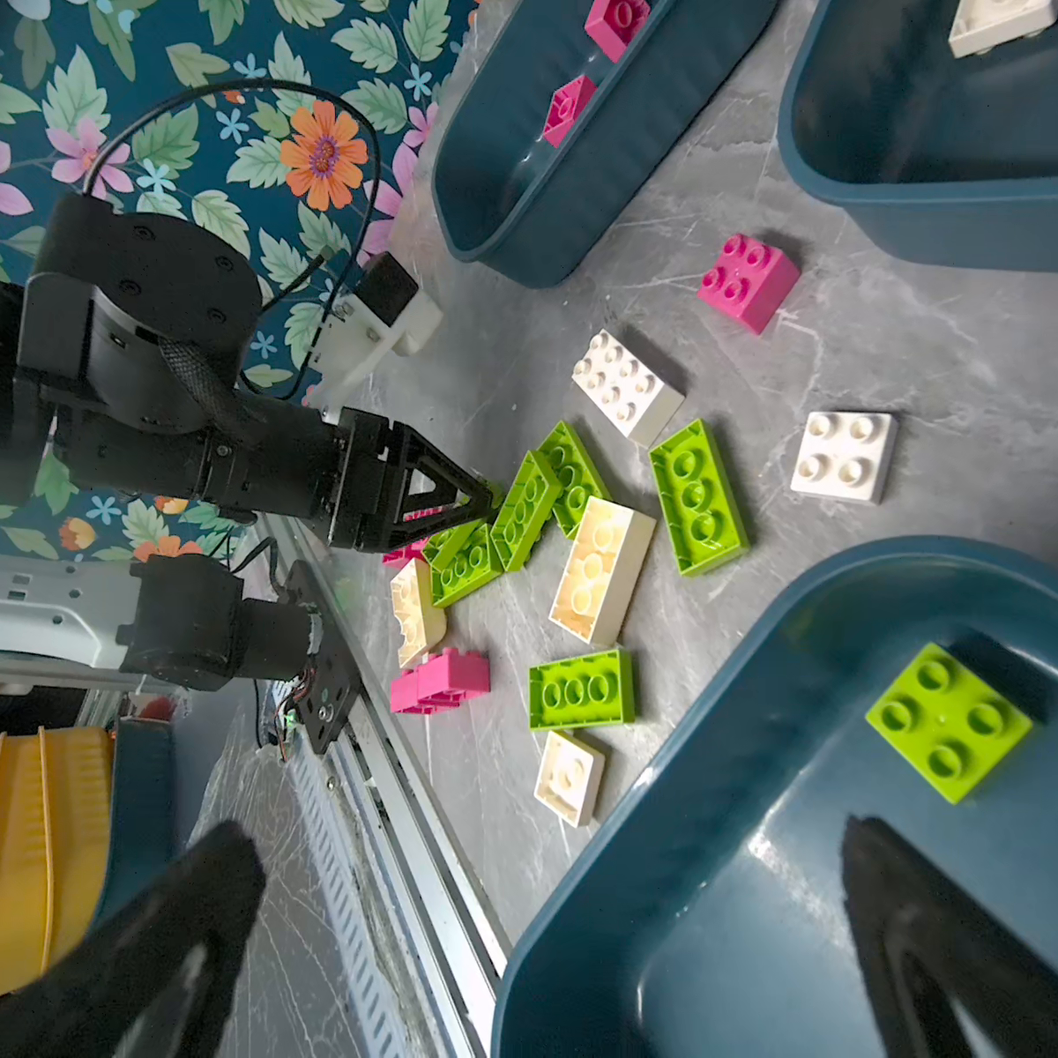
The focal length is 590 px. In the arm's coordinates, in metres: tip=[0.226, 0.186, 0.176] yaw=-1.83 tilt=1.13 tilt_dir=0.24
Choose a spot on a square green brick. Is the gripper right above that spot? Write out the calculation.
Square green brick: at (948, 721)
Spot straight below the gripper: (883, 828)
Gap right in the picture ~ 0.031 m
Gap up in the picture ~ 0.027 m
Picture right, in the arm's axes = (cos(yaw), sin(yaw)) = (cos(-1.83), sin(-1.83)) = (-0.256, -0.967)
Picture up, in the arm's axes = (-sin(yaw), cos(yaw)) = (0.967, -0.256)
Move = gap right * picture right + gap up * picture up = 0.031 * (-0.256, -0.967) + 0.027 * (0.967, -0.256) = (0.018, -0.037) m
New position = tip + move = (0.226, 0.186) + (0.018, -0.037) = (0.244, 0.149) m
Length of the move = sqrt(0.018**2 + (-0.037)**2) = 0.041 m
Lined up (within 0.02 m)? 0.041 >= 0.02, so no
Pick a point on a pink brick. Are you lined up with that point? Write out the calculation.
Pink brick: at (748, 284)
Spot straight below the gripper: (883, 828)
Gap right in the picture ~ 0.001 m
Gap up in the picture ~ 0.207 m
Picture right, in the arm's axes = (cos(yaw), sin(yaw)) = (cos(-1.83), sin(-1.83)) = (-0.256, -0.967)
Picture up, in the arm's axes = (-sin(yaw), cos(yaw)) = (0.967, -0.256)
Move = gap right * picture right + gap up * picture up = 0.001 * (-0.256, -0.967) + 0.207 * (0.967, -0.256) = (0.200, -0.054) m
New position = tip + move = (0.226, 0.186) + (0.200, -0.054) = (0.426, 0.132) m
Length of the move = sqrt(0.200**2 + (-0.054)**2) = 0.207 m
Lined up (within 0.02 m)? 0.207 >= 0.02, so no
